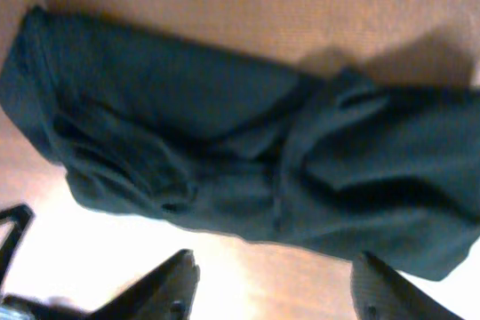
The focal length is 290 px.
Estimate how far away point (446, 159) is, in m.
0.191
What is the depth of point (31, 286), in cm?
48.2
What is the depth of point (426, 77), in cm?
21.1
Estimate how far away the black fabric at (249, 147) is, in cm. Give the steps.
Physical size ~ 15.8 cm
Edge pixels: (235, 233), (264, 62)
Size in pixels = sqrt((264 - 235)**2 + (233 - 62)**2) = 173 px
Distance from the camera = focal length * physical size / size in pixels = 290 * 15.8 / 173 = 26.5 cm
